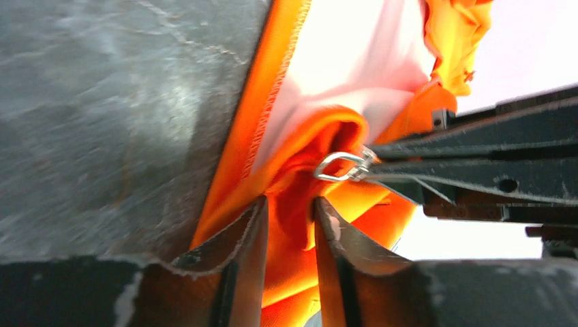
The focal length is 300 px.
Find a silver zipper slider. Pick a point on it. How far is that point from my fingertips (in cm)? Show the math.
Where the fingertips would meet: at (289, 201), depth: about 14.9 cm
Silver zipper slider: at (358, 172), depth: about 16.3 cm
Forward = object depth - fingertip depth = 16.3 - 14.9 = 1.4 cm
Right of the fingertips: about 3.8 cm
Down from the fingertips: about -1.4 cm
Distance = sqrt(forward^2 + right^2 + down^2) = sqrt(1.4^2 + 3.8^2 + (-1.4)^2) = 4.3 cm
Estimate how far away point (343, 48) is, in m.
0.181
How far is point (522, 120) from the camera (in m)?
0.147
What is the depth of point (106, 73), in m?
0.080
